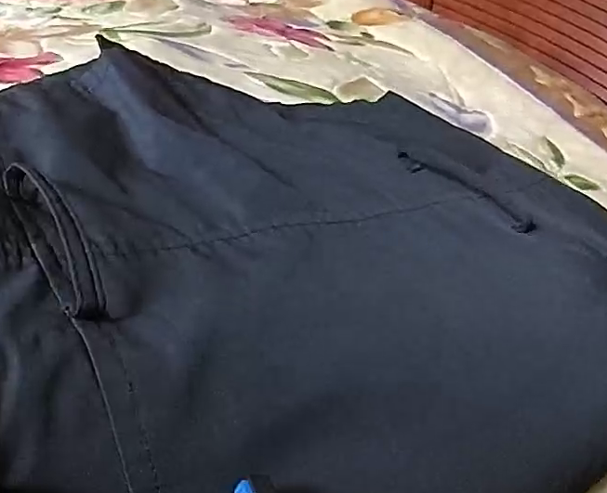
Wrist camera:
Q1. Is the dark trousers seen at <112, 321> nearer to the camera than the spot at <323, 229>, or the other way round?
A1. the dark trousers seen at <112, 321>

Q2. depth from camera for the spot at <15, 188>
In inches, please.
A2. 7.1 inches

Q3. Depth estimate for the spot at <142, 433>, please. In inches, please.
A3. 4.8 inches

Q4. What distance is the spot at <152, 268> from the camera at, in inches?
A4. 6.5 inches

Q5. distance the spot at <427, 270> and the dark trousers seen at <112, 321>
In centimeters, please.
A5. 11.0 centimeters

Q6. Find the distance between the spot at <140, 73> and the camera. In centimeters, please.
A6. 27.7 centimeters

